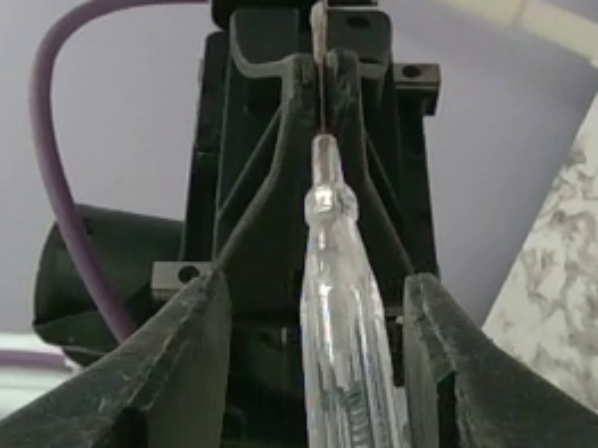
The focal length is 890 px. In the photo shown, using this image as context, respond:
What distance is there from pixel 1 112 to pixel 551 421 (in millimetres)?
727

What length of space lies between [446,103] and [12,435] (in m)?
0.720

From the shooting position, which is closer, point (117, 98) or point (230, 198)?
point (230, 198)

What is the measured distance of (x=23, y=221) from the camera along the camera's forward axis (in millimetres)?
771

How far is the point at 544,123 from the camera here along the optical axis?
785 mm

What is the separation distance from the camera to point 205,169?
27.1cm

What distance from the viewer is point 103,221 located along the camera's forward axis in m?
0.343

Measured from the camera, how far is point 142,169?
0.774m

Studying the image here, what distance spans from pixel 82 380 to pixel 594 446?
5.6cm

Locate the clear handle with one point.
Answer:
(344,399)

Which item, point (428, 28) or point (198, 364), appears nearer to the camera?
point (198, 364)

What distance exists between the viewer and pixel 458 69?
2.526ft

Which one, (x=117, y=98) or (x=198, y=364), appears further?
(x=117, y=98)

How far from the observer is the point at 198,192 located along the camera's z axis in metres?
0.271

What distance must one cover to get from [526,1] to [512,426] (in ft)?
1.891

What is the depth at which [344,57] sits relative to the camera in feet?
0.590

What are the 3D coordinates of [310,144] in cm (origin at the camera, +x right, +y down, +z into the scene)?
(0.3, -1.7, 18.4)

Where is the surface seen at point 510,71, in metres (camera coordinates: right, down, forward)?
(0.187, -0.135, 0.773)
